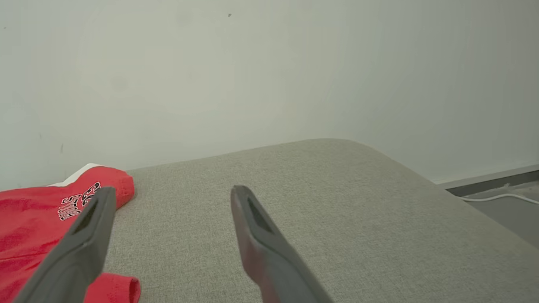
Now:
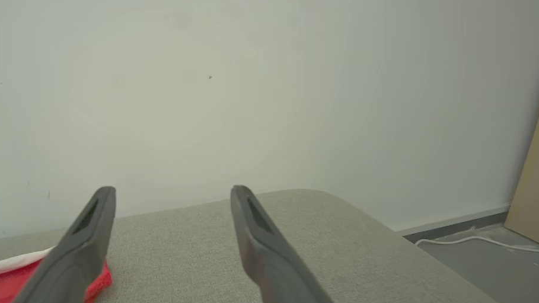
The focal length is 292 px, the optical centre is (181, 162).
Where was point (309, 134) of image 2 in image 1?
[338, 81]
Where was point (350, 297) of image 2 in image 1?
[384, 245]
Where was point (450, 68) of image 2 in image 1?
[501, 5]
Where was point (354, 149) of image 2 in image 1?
[387, 97]
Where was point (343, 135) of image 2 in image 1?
[375, 81]
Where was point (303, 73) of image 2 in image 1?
[335, 10]
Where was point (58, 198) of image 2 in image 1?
[72, 151]
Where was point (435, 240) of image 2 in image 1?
[466, 197]
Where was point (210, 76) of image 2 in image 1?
[229, 15]
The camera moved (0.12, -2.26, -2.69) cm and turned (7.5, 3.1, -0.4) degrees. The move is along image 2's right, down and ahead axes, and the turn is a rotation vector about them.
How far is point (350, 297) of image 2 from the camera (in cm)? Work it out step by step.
Same point in image 1: (384, 245)
Lens distortion: small
Without the rotation = (384, 245) rotated by (-7.5, -3.1, 0.4) degrees = (369, 286)
Parallax in x = 369 - 350 = 19 px
Pixels from centre = 369 - 181 = 188 px
Depth = (focal length × move right - pixels from centre × move ahead) / parallax = (292 × 0.12 - 188 × (-2.69)) / 19 = (35.04 - (-505.72)) / 19 = 540.76 / 19 = 28.5 cm
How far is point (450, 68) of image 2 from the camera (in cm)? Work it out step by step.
Same point in image 1: (501, 5)
Lens distortion: too large to triangulate
Depth by eye ≈ 66.2 cm
